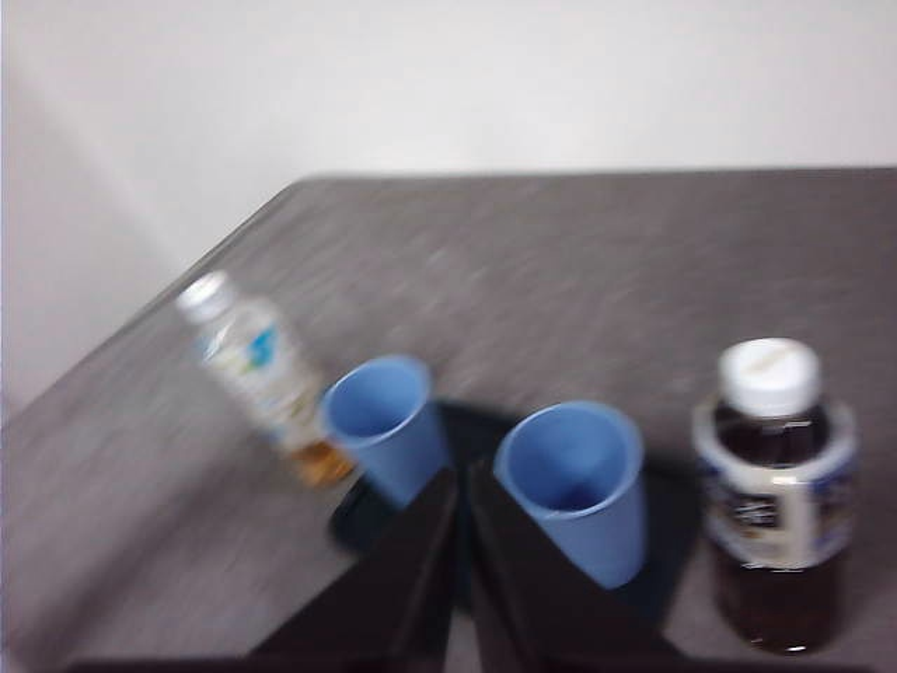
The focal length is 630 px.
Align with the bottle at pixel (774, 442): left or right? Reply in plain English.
The bottle at pixel (774, 442) is positioned to the gripper's right.
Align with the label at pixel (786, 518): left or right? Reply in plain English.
The label at pixel (786, 518) is positioned to the gripper's right.
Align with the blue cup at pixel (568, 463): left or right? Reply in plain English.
The blue cup at pixel (568, 463) is positioned to the gripper's right.
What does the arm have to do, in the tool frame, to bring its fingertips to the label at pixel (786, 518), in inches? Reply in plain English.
The TCP reaches the label at pixel (786, 518) after a tool-frame translation of 5.4 inches to the right, 3.8 inches down and 4.6 inches forward.
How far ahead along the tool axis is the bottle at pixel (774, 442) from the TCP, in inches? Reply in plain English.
The bottle at pixel (774, 442) lies ahead of the gripper tips, along the gripper axis, by 4.7 inches.
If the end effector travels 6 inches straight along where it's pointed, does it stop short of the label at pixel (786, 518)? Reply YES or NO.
NO.
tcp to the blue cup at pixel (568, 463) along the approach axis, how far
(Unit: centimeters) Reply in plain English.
The axial distance from the jaws to the blue cup at pixel (568, 463) is 24.5 centimeters.
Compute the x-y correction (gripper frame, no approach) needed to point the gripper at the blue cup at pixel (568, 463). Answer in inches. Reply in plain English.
The alignment correction needed for the blue cup at pixel (568, 463) in the gripper's own frame is 2.7 inches to the right and 6.0 inches down.
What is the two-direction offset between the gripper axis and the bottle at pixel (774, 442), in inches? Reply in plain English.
To line the gripper up with the bottle at pixel (774, 442) in its own frame, it should move 5.0 inches to the right and 2.4 inches down.
